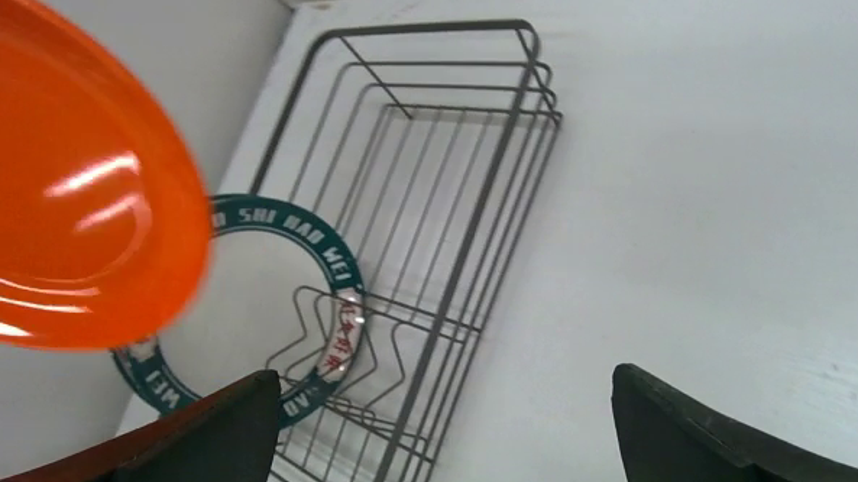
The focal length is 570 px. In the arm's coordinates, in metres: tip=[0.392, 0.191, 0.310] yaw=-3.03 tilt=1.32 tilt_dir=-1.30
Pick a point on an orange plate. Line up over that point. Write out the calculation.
Orange plate: at (104, 213)
Going straight down, the gripper lands at: (681, 479)
Offset right in the image: about -0.134 m
Offset up in the image: about 0.077 m
Image right, in the arm's axes = (cos(yaw), sin(yaw)) = (cos(-3.03), sin(-3.03)) = (-0.994, -0.111)
Image up, in the arm's axes = (-sin(yaw), cos(yaw)) = (0.111, -0.994)
Move = offset right * image right + offset up * image up = -0.134 * (-0.994, -0.111) + 0.077 * (0.111, -0.994) = (0.142, -0.062) m
New position = tip + move = (0.392, 0.191) + (0.142, -0.062) = (0.534, 0.129) m
Distance to move = sqrt(0.142^2 + (-0.062)^2) = 0.155 m
Already lined up (within 0.02 m)? 0.155 >= 0.02, so no
